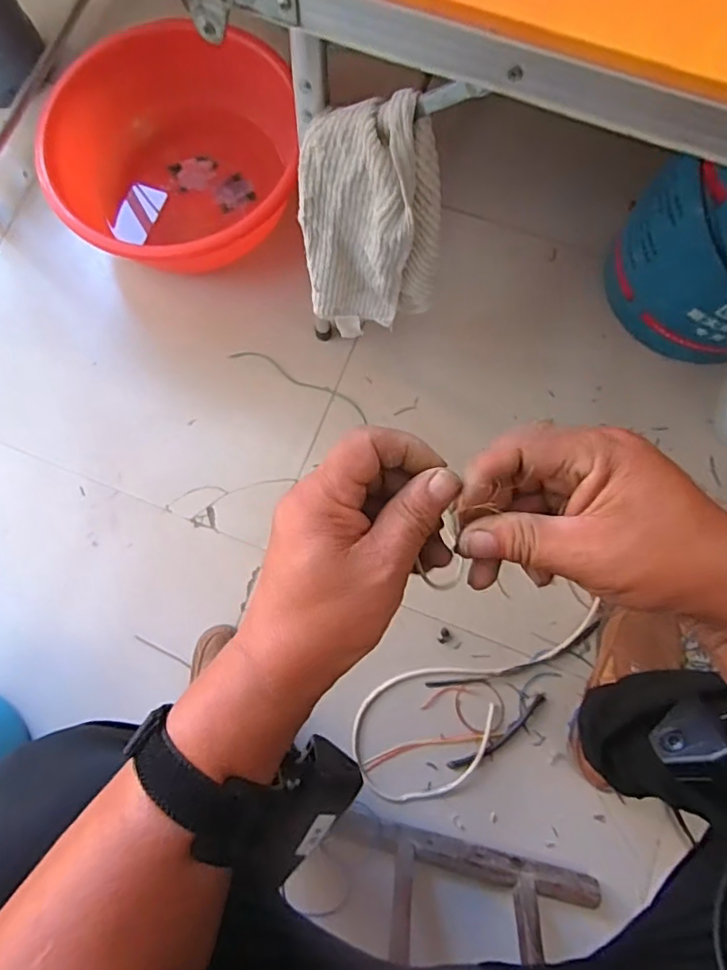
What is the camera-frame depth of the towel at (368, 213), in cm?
48.9
